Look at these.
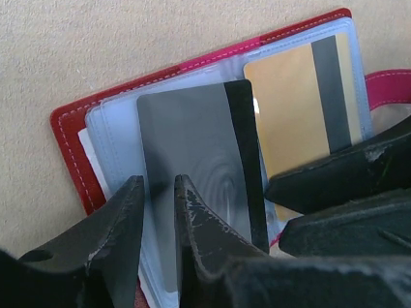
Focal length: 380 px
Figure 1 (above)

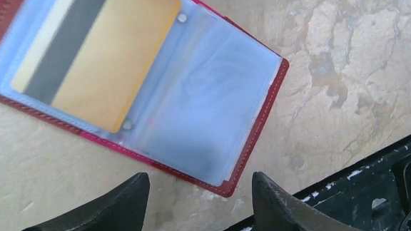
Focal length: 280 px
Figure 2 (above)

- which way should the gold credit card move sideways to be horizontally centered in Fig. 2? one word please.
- right
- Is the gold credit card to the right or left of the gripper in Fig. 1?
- right
